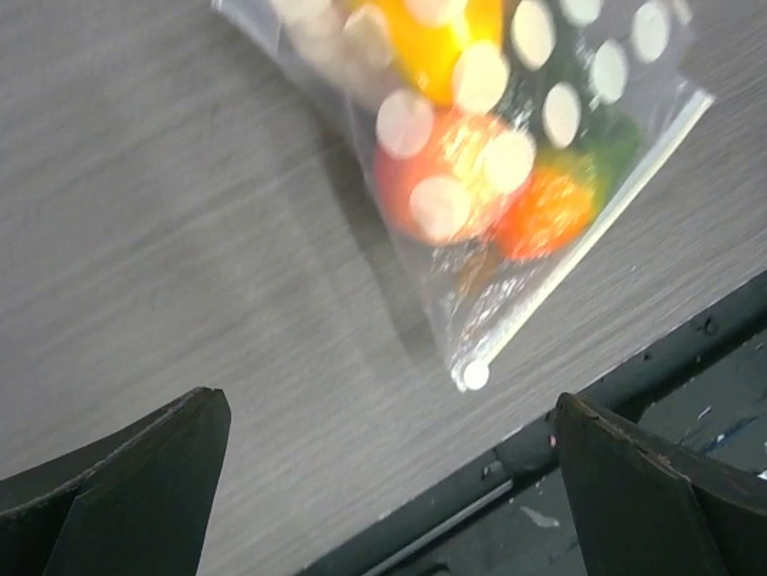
For the bag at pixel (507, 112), what's the left/right correction for the gripper in centimetres? Round it. 5 to the right
Forward distance along the approach axis, fingertips to the bag in centimetres? Round it. 16
